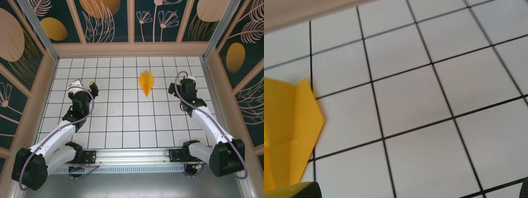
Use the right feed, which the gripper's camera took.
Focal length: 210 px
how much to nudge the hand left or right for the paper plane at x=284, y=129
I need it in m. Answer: Left: 0.192 m.
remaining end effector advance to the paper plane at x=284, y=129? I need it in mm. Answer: 188 mm.
